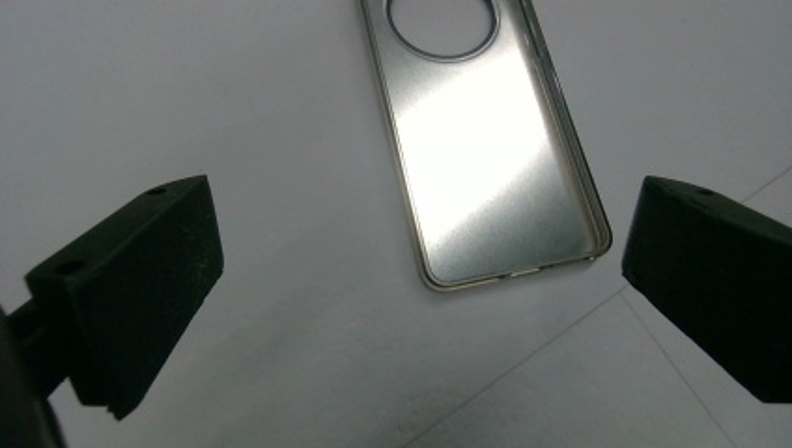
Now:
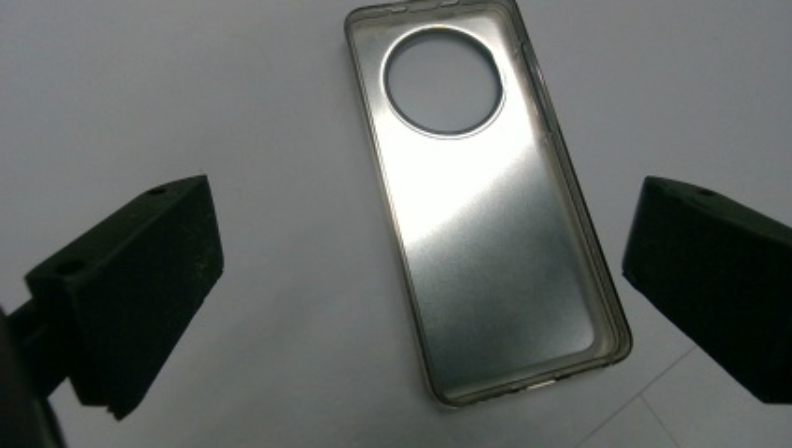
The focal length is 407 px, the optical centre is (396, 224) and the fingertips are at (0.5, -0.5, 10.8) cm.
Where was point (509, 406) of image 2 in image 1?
[496, 295]
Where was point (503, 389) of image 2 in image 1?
[491, 275]
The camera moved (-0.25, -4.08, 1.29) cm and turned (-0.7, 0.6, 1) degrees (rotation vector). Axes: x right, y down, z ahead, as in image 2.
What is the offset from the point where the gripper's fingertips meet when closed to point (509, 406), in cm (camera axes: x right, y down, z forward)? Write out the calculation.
Match in image 1: (496, 295)
Lens distortion: small
Without the rotation = (496, 295) rotated by (0.7, -0.6, -1) degrees = (492, 288)
Parallax in y = 288 - 406 = -118 px
Pixels from centre = 288 - 224 = 64 px
Depth = (focal length × move down - pixels from centre × move ahead) / parallax = (407 × (-4.08) - 64 × 1.29) / (-118) = (-1660.56 - 82.56) / (-118) = -1743.12 / (-118) = 14.8 cm
Right of the camera = (x - centre x) × depth / focal length = (509 - 396) × 14.8 / 407 = 4.1 cm
Down from the camera = (y - centre y) × depth / focal length = (406 - 224) × 14.8 / 407 = 6.6 cm
From the fingertips = (right, down, depth) - fingertips = (4.1, 6.6, 14.8) - (0.5, -0.5, 10.8) = (3.6, 7.1, 4.0) cm
Between the fingers? no
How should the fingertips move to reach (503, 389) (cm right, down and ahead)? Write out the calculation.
Match in image 1: (491, 275)
Lens distortion: small
Without the rotation = (491, 275) rotated by (0.7, -0.6, -1) degrees = (487, 268)
Parallax in y = 268 - 389 = -121 px
Pixels from centre = 268 - 224 = 44 px
Depth = (focal length × move down - pixels from centre × move ahead) / parallax = (407 × (-4.08) - 44 × 1.29) / (-121) = (-1660.56 - 56.76) / (-121) = -1717.32 / (-121) = 14.2 cm
Right of the camera = (x - centre x) × depth / focal length = (503 - 396) × 14.2 / 407 = 3.7 cm
Down from the camera = (y - centre y) × depth / focal length = (389 - 224) × 14.2 / 407 = 5.8 cm
From the fingertips = (right, down, depth) - fingertips = (3.7, 5.8, 14.2) - (0.5, -0.5, 10.8) = (3.2, 6.3, 3.4) cm
Between the fingers? no
